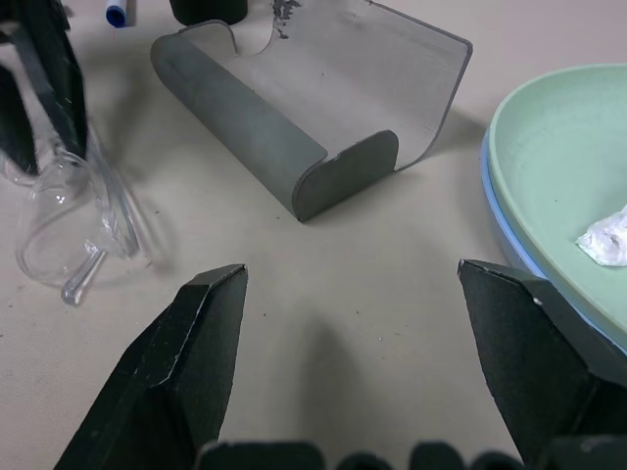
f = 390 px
closer to viewer the light blue plate located at (500, 211) vs pixel (585, 131) ... the light blue plate located at (500, 211)
pixel (401, 271) camera depth ... 5.7 inches
pixel (316, 213) depth (from camera) ... 6.4 inches
point-to-point distance pixel (316, 213)–the light blue plate located at (500, 211) ... 2.7 inches
est. distance pixel (407, 302) to pixel (95, 192) ... 5.4 inches
distance between pixel (415, 158) and pixel (401, 271) ... 2.6 inches
depth to pixel (40, 101) ... 6.2 inches
